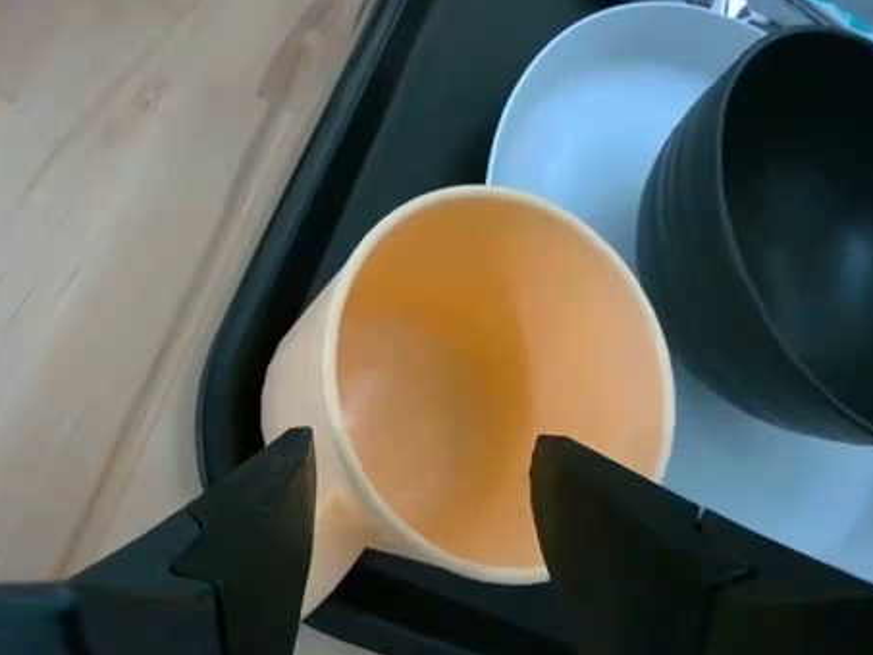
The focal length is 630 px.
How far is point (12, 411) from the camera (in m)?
0.18
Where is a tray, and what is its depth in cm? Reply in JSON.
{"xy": [446, 51], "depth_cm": 26.5}
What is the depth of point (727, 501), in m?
0.26
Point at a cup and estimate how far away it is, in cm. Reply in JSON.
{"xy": [475, 343], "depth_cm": 20.1}
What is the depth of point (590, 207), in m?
0.27
